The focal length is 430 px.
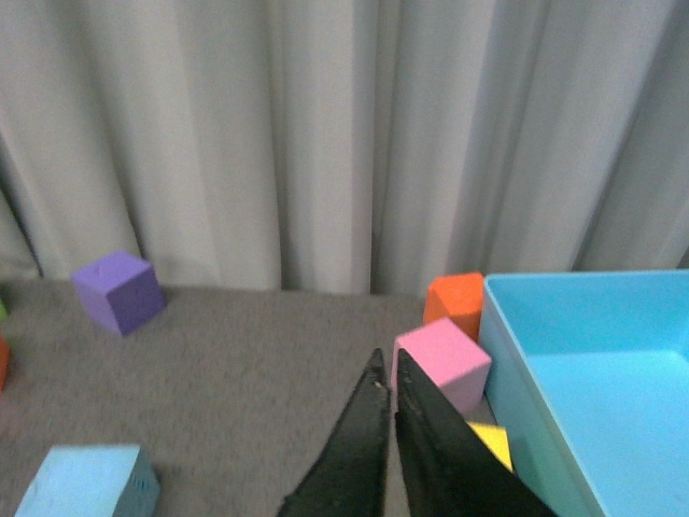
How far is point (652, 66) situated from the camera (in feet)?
1.282

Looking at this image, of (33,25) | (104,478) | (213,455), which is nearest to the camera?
(104,478)

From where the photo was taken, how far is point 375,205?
1.617 feet

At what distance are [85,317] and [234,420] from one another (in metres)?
0.245

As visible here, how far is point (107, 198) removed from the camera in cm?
47.6

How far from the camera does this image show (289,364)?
434mm

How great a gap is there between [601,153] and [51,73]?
1.762 feet

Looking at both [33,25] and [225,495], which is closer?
[225,495]

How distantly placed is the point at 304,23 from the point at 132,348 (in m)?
0.367

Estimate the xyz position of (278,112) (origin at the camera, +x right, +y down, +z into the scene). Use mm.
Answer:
(-70, -157, 445)

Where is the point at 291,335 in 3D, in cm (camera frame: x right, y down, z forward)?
(-5.9, 7.9, 47.0)

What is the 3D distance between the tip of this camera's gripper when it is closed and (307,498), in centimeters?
4.4

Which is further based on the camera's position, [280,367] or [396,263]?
[396,263]

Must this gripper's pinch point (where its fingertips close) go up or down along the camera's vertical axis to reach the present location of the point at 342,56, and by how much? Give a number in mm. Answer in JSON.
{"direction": "up", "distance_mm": 210}

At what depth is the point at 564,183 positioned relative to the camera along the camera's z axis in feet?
1.508

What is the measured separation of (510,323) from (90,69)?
1.573 feet

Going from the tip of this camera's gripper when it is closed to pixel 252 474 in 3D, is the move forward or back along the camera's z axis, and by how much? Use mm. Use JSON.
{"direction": "forward", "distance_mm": 236}

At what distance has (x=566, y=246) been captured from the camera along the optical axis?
491 millimetres

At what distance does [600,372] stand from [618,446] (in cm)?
8.4

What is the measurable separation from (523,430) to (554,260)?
10.39 inches

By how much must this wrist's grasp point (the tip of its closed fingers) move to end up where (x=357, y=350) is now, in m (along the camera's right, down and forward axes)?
(0.006, 0.069, 0.352)

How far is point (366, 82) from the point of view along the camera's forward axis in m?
0.404

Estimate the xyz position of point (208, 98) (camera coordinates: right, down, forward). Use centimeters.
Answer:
(-12.9, -15.6, 40.3)

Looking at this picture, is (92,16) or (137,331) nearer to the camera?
(92,16)

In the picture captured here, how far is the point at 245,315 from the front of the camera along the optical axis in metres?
0.498

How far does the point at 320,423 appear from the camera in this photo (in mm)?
375

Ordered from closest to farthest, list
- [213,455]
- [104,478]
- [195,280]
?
[104,478] < [213,455] < [195,280]
